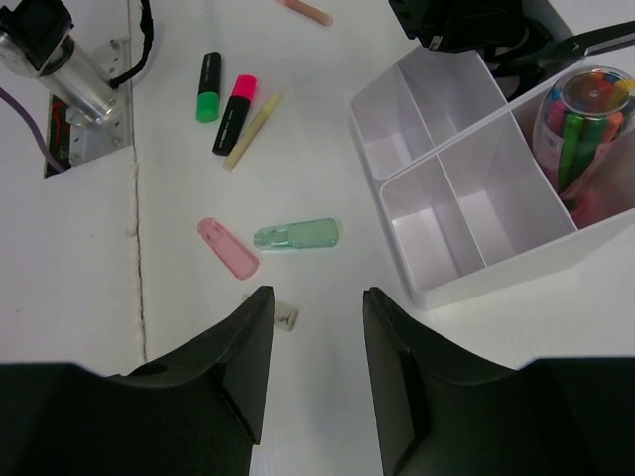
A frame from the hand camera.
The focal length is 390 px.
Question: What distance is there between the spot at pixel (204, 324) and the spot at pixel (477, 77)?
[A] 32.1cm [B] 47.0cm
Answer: A

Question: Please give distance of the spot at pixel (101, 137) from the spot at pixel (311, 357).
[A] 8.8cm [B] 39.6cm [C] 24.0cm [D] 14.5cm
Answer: B

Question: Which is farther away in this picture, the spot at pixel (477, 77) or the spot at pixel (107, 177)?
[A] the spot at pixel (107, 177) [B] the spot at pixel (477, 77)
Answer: A

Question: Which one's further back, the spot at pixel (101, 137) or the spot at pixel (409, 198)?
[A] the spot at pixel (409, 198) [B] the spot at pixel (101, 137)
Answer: B

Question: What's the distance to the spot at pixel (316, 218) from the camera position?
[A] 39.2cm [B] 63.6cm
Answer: A

